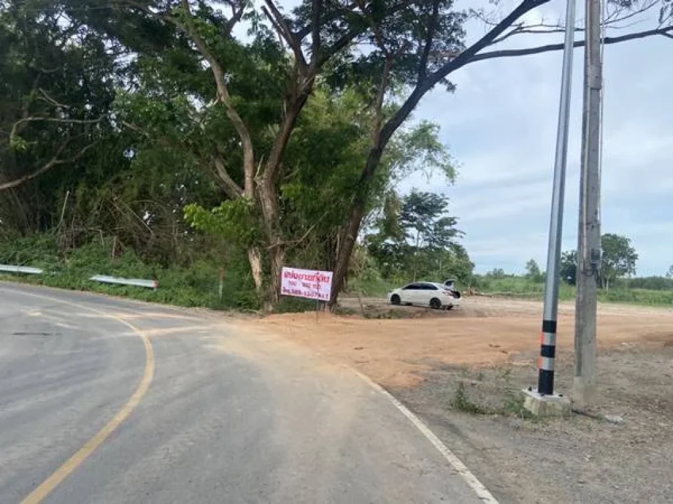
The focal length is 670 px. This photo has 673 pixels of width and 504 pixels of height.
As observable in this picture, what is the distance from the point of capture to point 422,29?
928 inches

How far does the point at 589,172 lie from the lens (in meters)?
9.93

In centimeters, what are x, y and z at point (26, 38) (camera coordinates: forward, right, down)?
(3172, -1465, -1011)

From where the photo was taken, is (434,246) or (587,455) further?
(434,246)

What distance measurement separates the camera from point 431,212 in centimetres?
5944

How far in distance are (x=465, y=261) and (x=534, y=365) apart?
5301cm

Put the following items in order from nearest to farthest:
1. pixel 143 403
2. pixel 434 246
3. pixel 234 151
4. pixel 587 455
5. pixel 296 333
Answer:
pixel 587 455
pixel 143 403
pixel 296 333
pixel 234 151
pixel 434 246

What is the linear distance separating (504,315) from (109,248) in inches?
812

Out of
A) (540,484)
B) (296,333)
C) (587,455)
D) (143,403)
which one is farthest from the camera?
(296,333)

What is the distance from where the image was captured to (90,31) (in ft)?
108

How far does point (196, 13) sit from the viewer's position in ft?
85.5

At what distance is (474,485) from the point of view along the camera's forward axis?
5777 millimetres

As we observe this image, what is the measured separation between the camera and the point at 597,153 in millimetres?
9977

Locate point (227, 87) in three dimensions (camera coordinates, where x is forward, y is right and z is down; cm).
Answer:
(2620, -427, -643)

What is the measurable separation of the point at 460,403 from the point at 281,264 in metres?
17.1

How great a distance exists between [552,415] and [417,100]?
1787cm

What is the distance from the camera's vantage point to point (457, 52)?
25.3m

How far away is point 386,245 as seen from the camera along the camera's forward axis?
56.1 m

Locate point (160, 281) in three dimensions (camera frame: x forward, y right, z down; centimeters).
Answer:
(2995, -785, 133)

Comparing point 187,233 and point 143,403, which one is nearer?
point 143,403

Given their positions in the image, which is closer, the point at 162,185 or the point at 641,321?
the point at 641,321

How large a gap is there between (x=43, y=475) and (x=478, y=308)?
35551 millimetres

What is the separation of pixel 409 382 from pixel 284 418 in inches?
158
